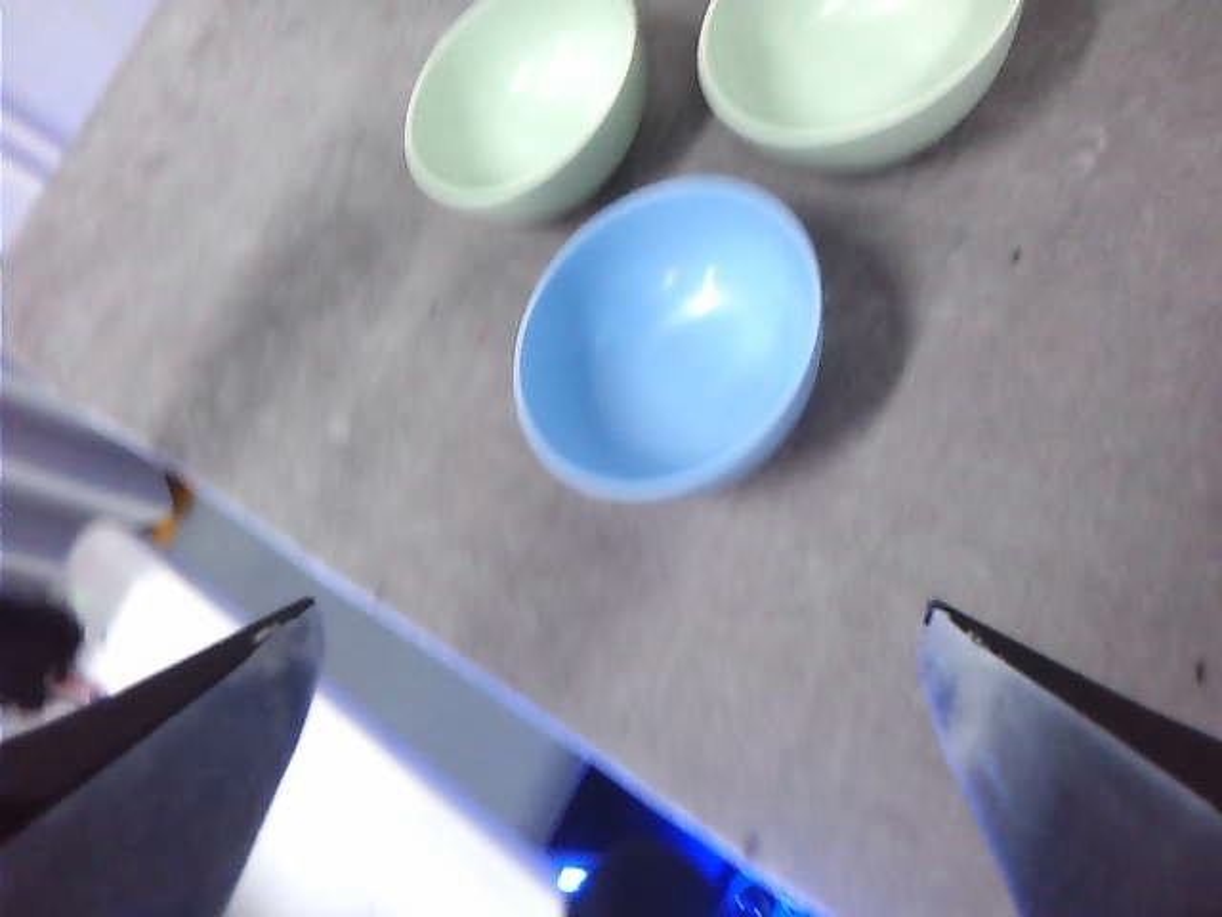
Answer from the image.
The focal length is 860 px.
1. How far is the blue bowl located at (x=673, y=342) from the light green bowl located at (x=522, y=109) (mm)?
~185mm
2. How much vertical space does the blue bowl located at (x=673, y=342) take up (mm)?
~58mm
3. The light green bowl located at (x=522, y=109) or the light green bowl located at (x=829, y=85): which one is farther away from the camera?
The light green bowl located at (x=522, y=109)
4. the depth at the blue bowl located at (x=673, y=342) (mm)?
~405mm
